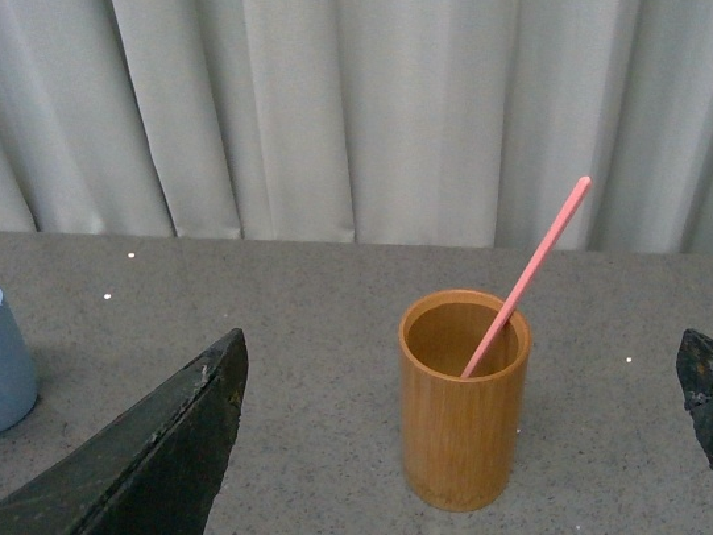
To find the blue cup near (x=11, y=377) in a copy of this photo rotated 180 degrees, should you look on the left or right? Right
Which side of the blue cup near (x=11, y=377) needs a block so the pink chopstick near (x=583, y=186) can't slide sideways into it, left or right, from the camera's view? Right
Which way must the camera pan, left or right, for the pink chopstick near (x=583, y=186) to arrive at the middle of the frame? Right
